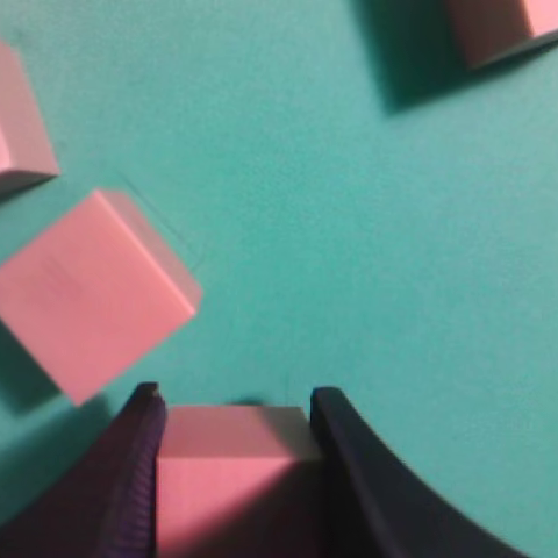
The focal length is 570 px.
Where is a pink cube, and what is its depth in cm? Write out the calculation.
Position in the image: (97, 291)
Edge pixels: (44, 232), (141, 354)
Size in the image = √((141 - 44)² + (354 - 232)²) = 156 px
Actual size ≈ 2.9 cm
Depth = focal length · actual size / size in the image = 570 · 2.9 / 156 = 10.6 cm
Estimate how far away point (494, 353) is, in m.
0.14
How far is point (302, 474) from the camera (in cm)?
9.9
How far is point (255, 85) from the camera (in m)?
0.14
